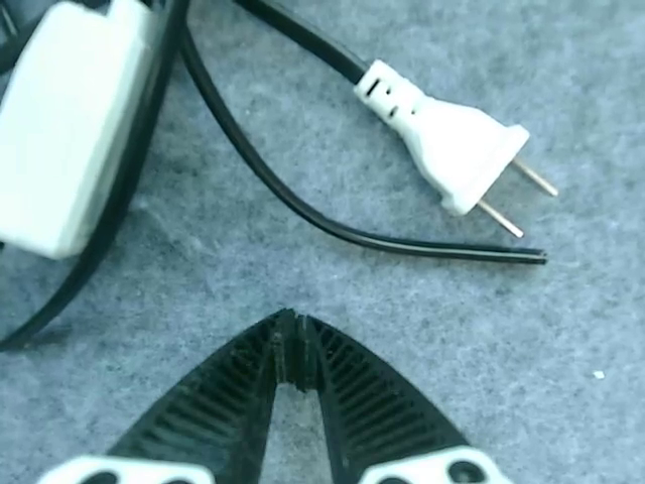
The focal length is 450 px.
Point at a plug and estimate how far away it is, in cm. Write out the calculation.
Pixel: (462, 148)
Edges: (434, 187), (471, 107)
Span in the image = sqrt((471 - 434)**2 + (187 - 107)**2) = 88 px
Physical span ~ 2.2 cm
Depth = focal length * physical span / span in the image = 450 * 2.2 / 88 = 11.3 cm
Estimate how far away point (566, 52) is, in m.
0.124
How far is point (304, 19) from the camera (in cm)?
12.4
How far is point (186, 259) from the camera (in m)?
0.131
